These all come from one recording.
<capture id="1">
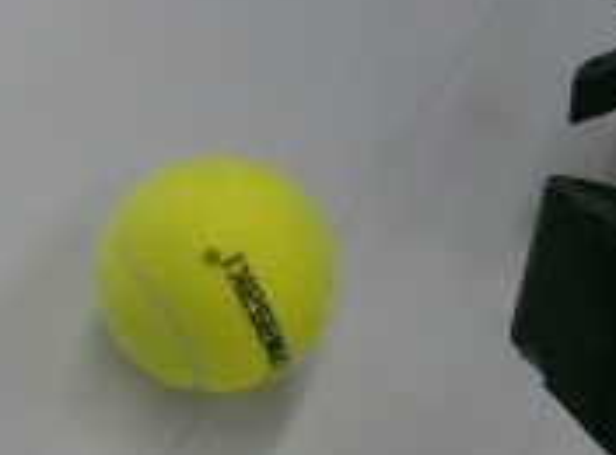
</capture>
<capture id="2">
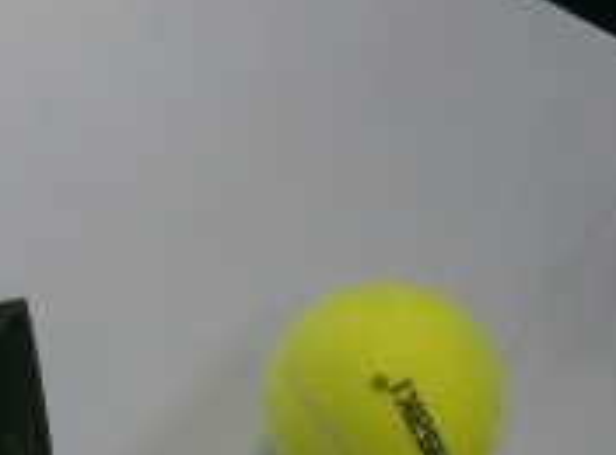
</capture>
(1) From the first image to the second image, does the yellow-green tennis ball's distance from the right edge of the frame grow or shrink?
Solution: shrink
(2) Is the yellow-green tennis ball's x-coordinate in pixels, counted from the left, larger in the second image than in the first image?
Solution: yes
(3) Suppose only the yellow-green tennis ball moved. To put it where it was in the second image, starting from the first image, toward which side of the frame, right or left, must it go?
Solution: right
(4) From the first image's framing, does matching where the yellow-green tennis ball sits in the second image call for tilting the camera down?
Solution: no
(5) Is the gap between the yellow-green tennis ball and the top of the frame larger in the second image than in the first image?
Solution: yes
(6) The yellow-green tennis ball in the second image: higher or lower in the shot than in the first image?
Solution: lower
